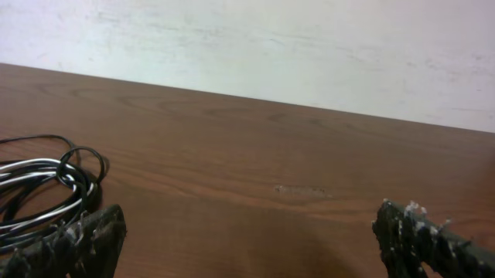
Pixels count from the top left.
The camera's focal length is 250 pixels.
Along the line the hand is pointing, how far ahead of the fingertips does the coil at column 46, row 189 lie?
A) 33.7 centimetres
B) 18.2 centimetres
B

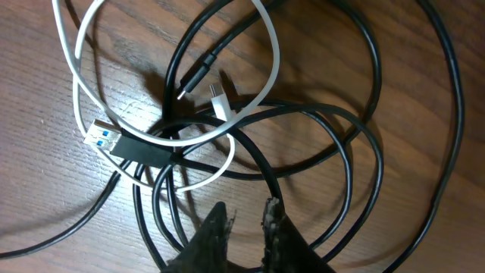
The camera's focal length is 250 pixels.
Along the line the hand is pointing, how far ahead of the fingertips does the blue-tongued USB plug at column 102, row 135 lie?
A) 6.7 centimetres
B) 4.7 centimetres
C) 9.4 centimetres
B

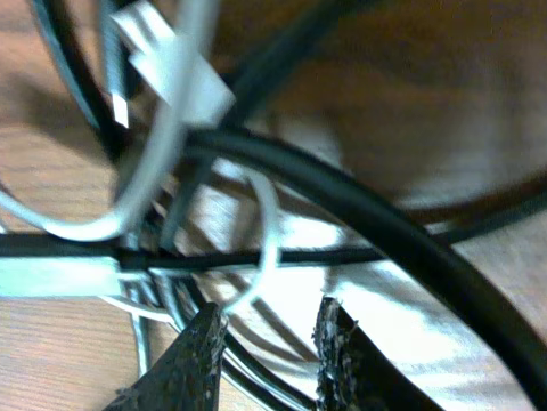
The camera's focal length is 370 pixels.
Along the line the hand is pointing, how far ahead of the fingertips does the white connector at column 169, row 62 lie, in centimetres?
0.6 centimetres.

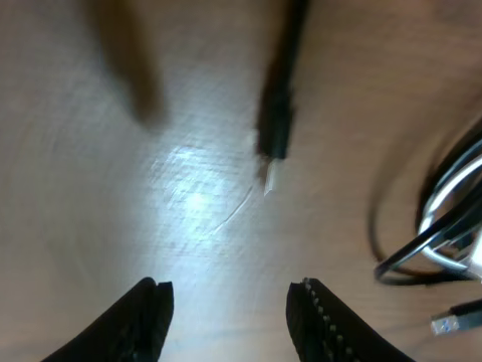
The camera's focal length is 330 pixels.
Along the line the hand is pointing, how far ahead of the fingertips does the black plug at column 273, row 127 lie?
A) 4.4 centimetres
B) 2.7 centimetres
A

